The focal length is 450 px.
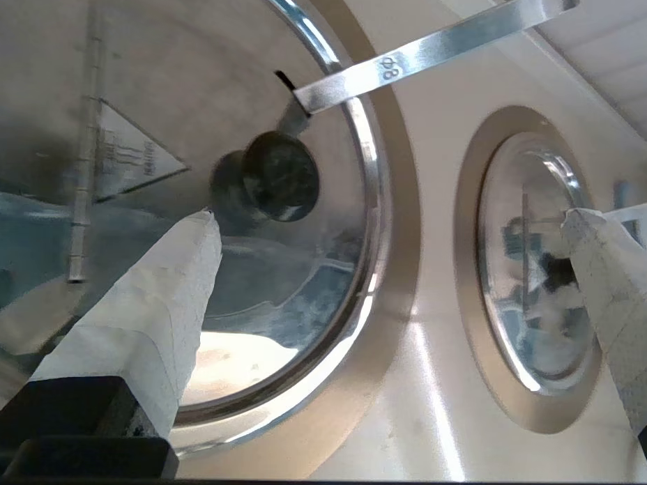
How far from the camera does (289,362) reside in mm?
232

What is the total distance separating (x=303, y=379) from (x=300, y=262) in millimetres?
62

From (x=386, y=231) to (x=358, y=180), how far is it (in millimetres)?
37

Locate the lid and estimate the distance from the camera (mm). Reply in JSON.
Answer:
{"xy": [150, 77], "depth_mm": 213}

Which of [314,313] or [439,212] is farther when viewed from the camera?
[439,212]

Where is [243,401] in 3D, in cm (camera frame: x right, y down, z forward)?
(-3.7, 7.4, 21.2)

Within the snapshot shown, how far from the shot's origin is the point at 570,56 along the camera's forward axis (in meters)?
0.457

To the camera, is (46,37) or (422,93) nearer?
(46,37)

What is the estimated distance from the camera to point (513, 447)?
0.352 metres

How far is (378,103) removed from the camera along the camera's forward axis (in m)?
0.303

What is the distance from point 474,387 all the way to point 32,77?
0.320 m

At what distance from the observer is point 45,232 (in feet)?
0.576

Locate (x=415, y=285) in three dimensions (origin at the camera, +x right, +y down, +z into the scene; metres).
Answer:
(0.062, 0.029, 0.300)

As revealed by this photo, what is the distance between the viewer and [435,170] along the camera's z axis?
1.094 feet

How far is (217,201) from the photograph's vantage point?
0.731 feet

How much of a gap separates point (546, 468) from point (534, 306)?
14.2 centimetres

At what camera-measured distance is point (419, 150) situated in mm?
325

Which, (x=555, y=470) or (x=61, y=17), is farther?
(x=555, y=470)
